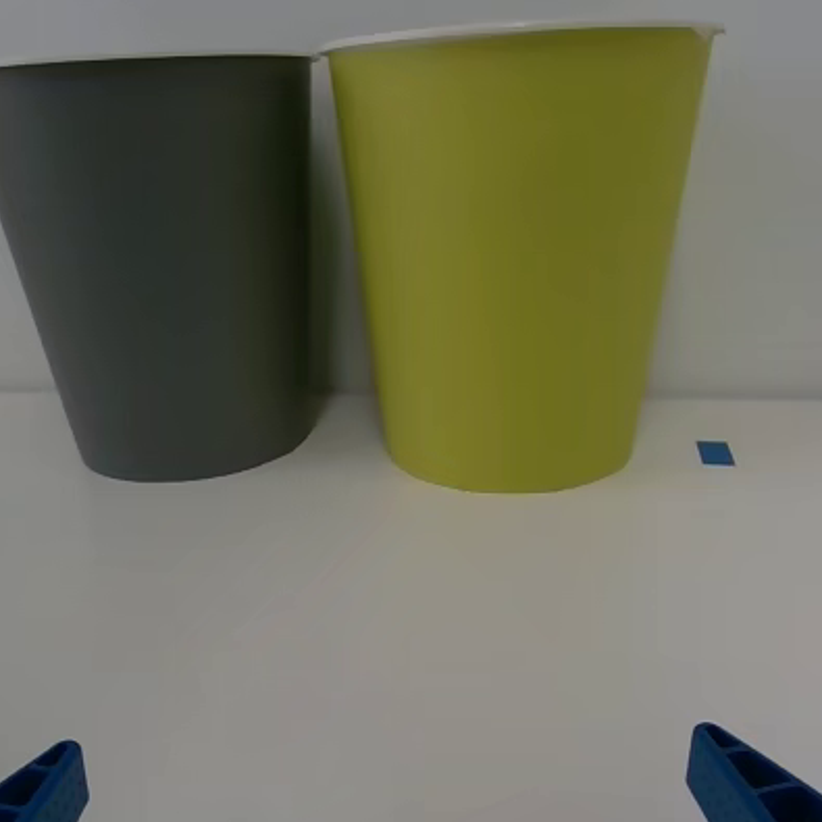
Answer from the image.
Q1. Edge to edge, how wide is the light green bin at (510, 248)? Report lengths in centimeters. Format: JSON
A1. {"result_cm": 16.8}

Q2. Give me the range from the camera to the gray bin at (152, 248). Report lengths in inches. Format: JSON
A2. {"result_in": 16.8}

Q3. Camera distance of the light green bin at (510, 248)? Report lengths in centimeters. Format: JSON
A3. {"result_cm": 39.7}

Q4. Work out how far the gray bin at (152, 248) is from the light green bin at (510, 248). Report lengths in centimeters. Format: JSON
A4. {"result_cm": 18.6}

